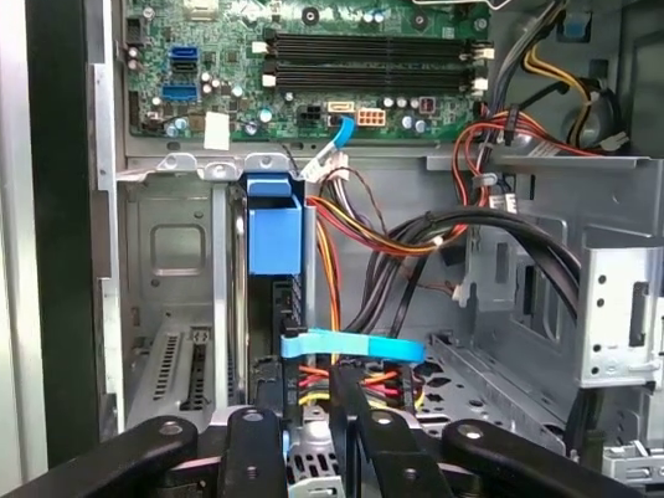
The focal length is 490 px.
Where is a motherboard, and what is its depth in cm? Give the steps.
Location: (276, 25)
Endpoints: (127, 22), (488, 22)
Size in the image = 488 - 127 = 361 px
Actual size ~ 25.0 cm
Depth = focal length * actual size / size in the image = 490 * 25.0 / 361 = 33.9 cm
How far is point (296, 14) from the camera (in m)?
0.335
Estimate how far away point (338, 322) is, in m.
0.299
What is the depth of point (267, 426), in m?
0.109
